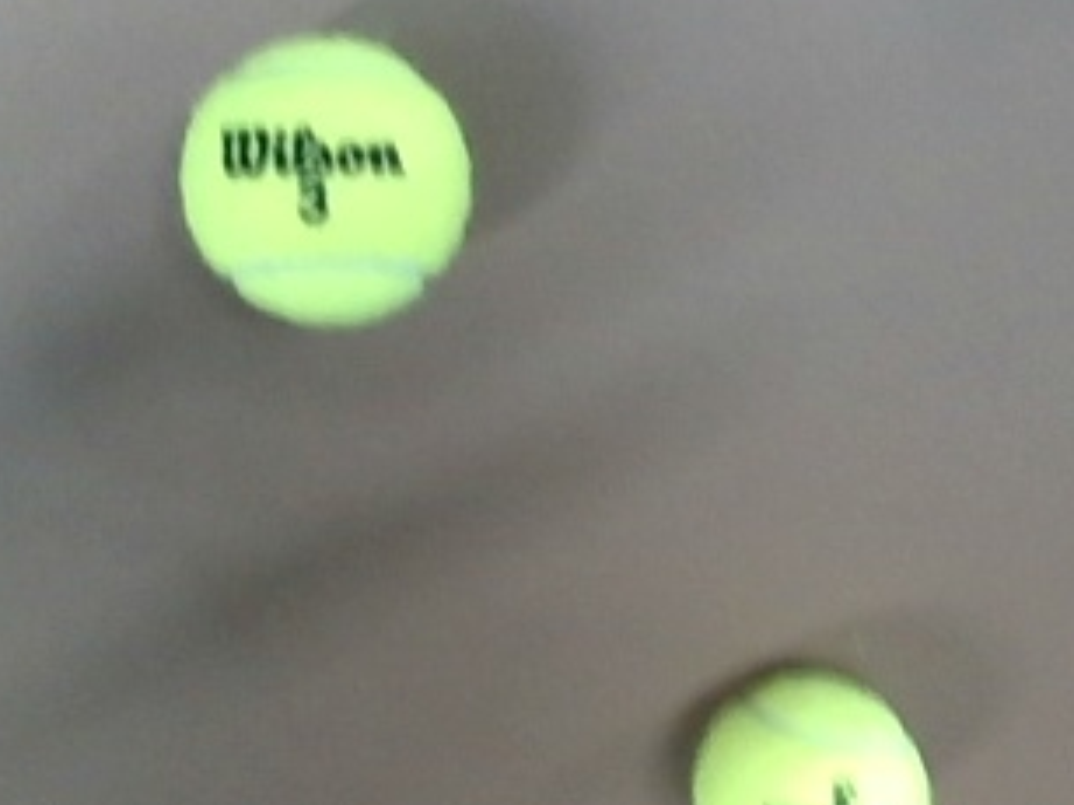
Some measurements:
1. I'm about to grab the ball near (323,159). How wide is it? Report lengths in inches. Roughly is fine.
3 inches
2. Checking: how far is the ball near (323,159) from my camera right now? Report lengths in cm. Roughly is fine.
30 centimeters
